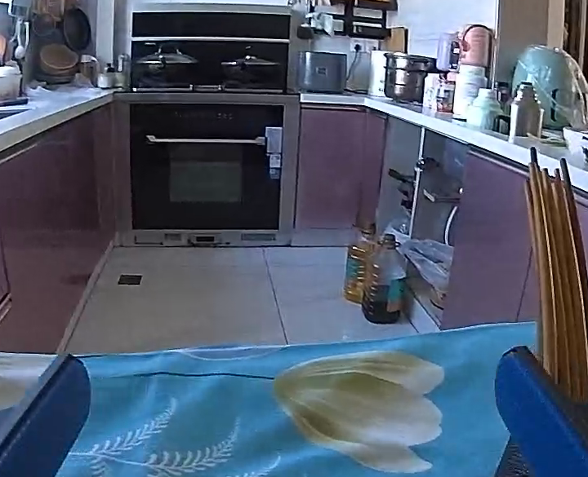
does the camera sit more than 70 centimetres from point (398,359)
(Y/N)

N

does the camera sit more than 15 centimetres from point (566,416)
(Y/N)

N

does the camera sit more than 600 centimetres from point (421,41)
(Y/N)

N

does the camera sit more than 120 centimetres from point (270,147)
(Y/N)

Y

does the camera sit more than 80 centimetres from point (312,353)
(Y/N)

N

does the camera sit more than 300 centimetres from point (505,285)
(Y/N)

N

